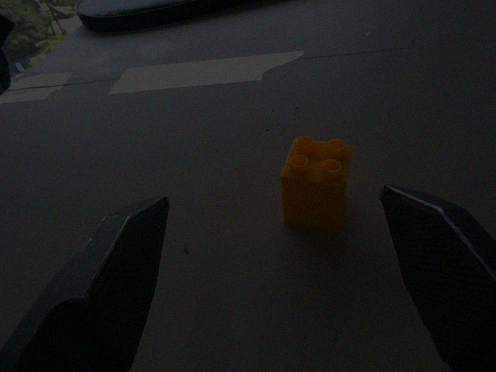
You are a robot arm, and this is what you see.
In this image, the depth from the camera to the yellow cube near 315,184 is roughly 5.3 in.
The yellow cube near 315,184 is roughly 1.1 in across.
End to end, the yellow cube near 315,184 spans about 1.7 in.
